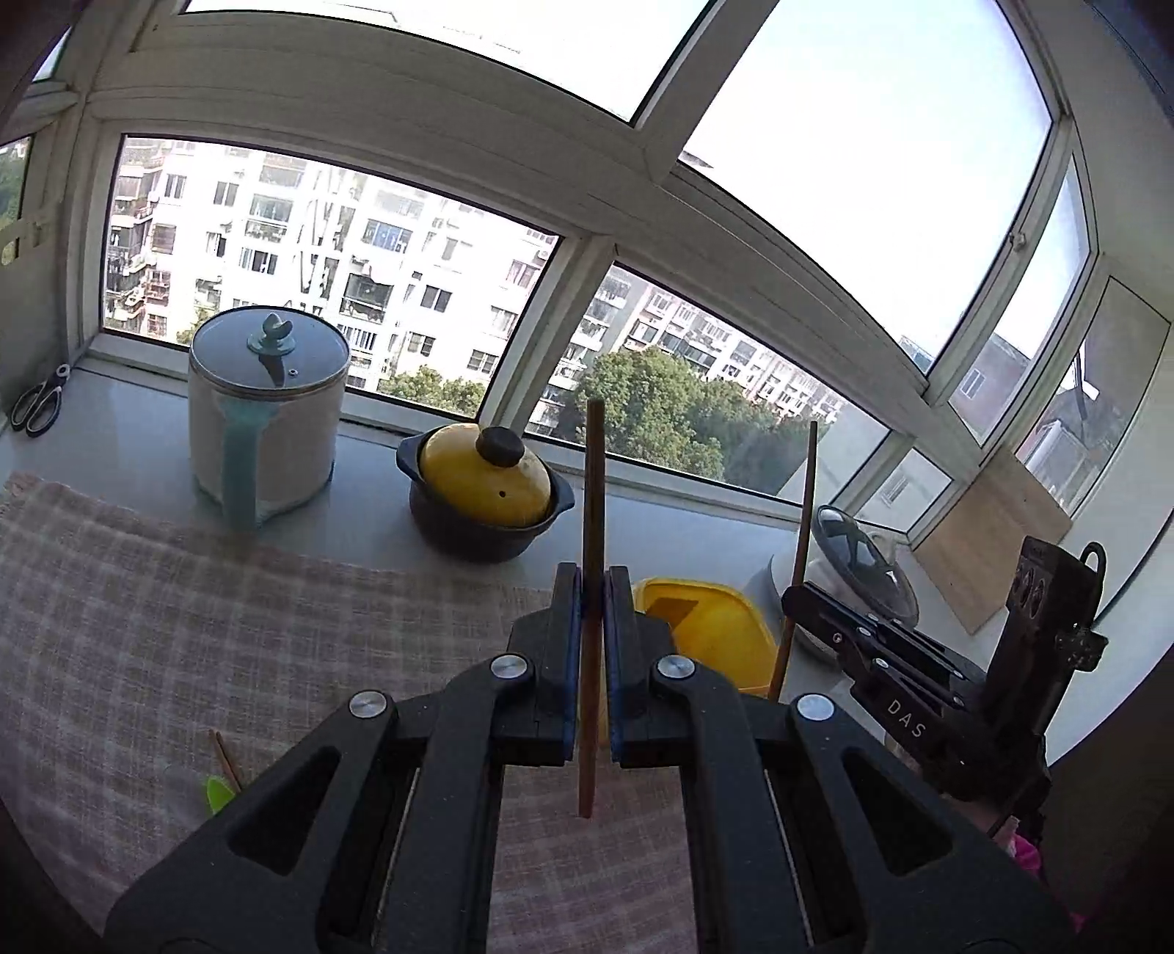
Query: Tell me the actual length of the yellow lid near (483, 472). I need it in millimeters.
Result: approximately 142 mm
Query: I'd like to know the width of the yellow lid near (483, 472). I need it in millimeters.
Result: approximately 96 mm
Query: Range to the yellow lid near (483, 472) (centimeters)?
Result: approximately 43.6 cm
